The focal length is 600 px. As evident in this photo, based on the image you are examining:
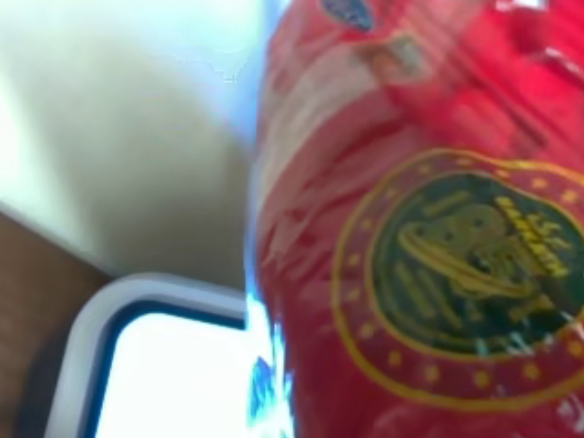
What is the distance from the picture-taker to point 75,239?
309 millimetres

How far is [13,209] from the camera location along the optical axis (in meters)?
0.299

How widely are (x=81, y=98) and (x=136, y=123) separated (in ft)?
0.094

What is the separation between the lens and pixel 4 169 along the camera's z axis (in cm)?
30.1

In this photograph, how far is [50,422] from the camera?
188 millimetres

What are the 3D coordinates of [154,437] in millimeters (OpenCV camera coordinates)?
(-46, 75, 207)

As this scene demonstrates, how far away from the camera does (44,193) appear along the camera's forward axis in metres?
0.308

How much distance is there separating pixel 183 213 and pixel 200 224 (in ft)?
0.037

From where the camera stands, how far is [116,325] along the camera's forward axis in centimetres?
20.4

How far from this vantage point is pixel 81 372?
0.194 m

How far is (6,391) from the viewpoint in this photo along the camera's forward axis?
25.8cm

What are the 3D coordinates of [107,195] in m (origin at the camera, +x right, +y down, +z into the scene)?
(-0.094, -0.012, 0.322)

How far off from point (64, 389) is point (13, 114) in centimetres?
17.1

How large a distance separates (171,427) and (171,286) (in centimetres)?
5.0

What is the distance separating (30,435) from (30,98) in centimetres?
16.3

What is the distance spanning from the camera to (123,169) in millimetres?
329

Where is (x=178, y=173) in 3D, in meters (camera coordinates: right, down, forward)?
(-0.061, -0.025, 0.340)
